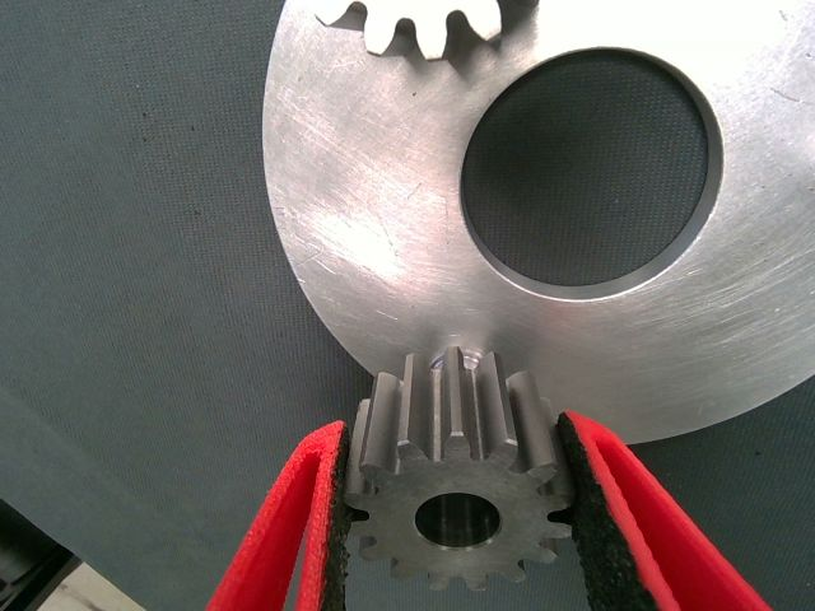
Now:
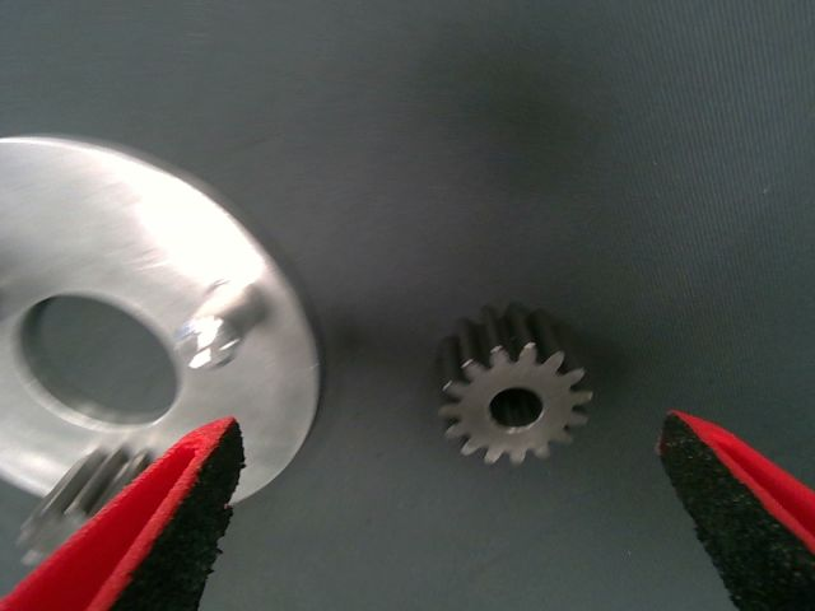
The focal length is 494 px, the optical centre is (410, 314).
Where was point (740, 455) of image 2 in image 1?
on the gripper
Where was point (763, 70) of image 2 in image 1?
out of view
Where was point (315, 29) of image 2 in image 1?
out of view
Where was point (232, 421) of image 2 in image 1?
on the gripper
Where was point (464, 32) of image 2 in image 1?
out of view
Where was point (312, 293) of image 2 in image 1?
out of view
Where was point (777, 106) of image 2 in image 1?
out of view
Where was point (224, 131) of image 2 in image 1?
out of view
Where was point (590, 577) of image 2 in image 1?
out of view
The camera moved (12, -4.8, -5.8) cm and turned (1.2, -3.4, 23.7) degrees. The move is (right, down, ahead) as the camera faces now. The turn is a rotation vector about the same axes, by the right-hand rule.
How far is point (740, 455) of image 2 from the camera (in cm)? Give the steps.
Same point in image 1: it moves with the camera, so can't triangulate
Depth by eye ~ 8.2 cm
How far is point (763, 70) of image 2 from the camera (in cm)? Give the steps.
Same point in image 1: out of view, so can't triangulate
Depth by eye ~ 12.8 cm
